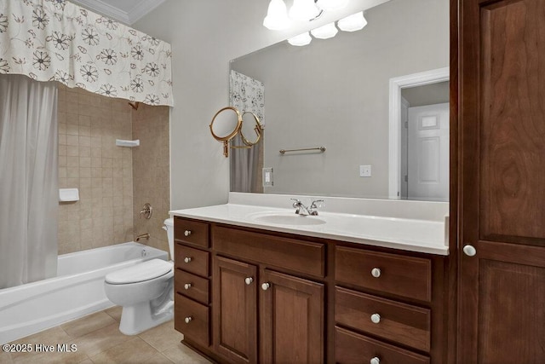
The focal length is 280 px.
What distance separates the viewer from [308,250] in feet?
3.64

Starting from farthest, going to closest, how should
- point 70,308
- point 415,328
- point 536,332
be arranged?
1. point 70,308
2. point 415,328
3. point 536,332

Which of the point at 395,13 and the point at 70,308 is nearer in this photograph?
the point at 395,13

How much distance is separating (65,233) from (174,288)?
1691 mm

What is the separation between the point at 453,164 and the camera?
2.72ft

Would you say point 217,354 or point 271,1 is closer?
point 217,354

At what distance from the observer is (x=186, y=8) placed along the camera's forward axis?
2.41m

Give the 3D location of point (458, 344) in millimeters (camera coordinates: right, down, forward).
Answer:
(549, 480, 817)

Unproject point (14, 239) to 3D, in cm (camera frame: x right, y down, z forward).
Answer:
(-181, 40, 194)

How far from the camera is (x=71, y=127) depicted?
106 inches

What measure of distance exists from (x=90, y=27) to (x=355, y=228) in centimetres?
229

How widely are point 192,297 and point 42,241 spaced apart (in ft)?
4.47

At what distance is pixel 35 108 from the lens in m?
1.98

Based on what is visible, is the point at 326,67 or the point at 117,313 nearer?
the point at 326,67

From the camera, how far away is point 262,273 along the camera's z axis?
1.26 m

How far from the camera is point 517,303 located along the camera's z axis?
2.47 ft

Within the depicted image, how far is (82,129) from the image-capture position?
277cm

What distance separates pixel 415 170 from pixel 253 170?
1.08 metres

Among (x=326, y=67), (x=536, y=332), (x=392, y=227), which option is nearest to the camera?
(x=536, y=332)

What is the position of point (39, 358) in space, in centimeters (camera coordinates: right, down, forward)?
(-137, 104, 163)

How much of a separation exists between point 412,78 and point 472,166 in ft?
2.47

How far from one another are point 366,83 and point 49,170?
2301 mm

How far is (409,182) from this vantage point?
138 cm
